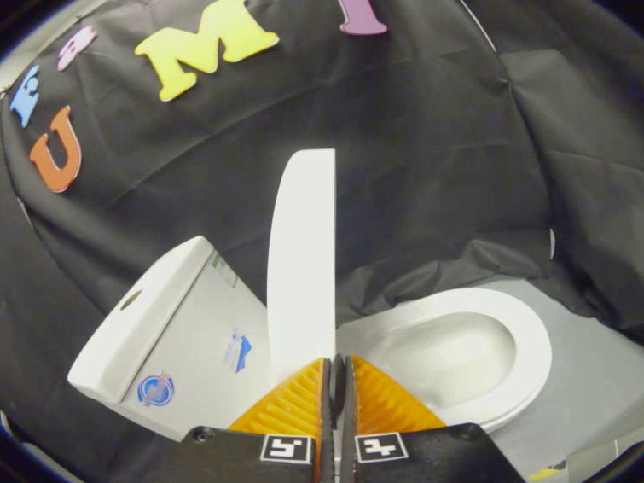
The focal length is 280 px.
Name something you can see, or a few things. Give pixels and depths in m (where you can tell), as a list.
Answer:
- white toilet lid (301, 256): 0.151 m
- white tank (160, 342): 0.266 m
- pale grey floor (604, 375)

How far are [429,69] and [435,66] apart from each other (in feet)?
0.08

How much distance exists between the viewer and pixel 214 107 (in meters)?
0.69

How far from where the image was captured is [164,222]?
2.810 ft

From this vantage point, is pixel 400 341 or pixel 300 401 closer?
pixel 300 401

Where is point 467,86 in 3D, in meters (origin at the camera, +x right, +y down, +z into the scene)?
(0.470, -0.600, 0.670)

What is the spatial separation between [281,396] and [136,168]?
957mm

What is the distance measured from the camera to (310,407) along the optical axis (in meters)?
0.09

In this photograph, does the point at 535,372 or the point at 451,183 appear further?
the point at 451,183

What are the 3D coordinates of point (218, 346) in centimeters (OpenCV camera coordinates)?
(-15.6, 17.6, 36.1)

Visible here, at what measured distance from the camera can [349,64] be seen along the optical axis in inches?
26.88

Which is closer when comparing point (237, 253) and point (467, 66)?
point (467, 66)

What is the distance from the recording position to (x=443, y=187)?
0.93 m

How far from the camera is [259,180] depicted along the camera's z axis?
2.816 ft

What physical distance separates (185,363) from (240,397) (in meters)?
0.11

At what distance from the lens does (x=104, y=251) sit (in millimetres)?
830

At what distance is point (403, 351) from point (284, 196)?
438mm

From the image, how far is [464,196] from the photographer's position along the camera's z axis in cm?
92.7
